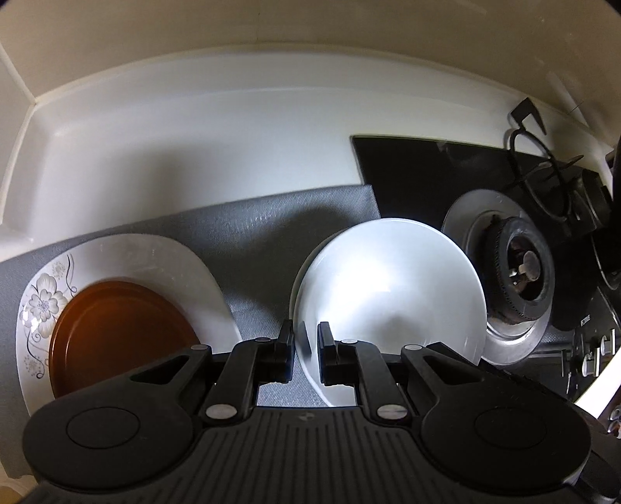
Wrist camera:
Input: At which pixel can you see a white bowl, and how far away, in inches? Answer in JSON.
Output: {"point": [388, 287], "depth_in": 7}
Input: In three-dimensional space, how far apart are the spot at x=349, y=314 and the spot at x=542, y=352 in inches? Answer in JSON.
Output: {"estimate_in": 12}
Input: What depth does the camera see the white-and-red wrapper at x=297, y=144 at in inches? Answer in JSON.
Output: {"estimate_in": null}
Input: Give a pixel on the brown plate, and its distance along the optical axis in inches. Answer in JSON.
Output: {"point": [120, 333], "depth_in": 7}
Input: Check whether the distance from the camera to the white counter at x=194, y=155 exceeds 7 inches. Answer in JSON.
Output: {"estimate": true}
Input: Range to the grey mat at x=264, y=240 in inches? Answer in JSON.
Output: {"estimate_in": 9}
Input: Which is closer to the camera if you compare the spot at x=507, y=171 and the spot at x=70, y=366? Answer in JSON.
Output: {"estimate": "spot at x=70, y=366"}
